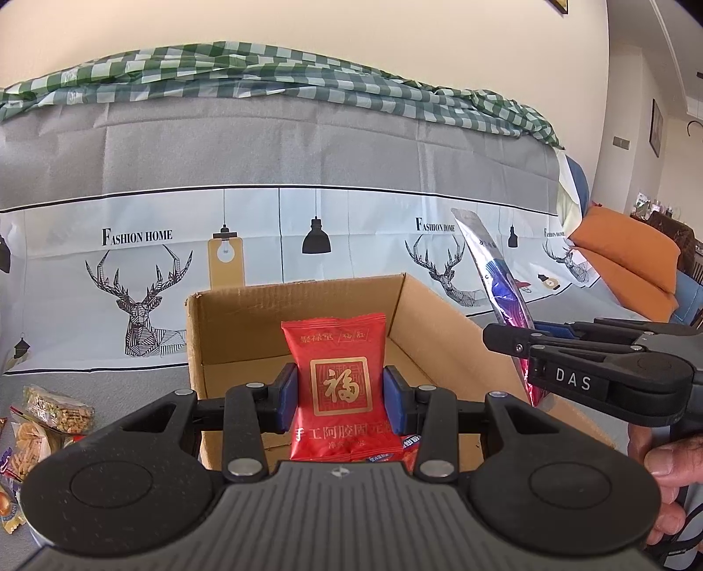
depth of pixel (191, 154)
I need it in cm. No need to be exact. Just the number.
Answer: 47
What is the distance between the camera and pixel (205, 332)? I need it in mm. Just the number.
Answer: 343
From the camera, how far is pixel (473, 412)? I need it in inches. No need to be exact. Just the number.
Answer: 4
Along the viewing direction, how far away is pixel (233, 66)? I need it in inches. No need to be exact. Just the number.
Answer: 17
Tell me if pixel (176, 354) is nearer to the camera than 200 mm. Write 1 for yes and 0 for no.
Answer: 0
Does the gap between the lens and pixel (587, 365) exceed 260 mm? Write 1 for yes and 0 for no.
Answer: 0
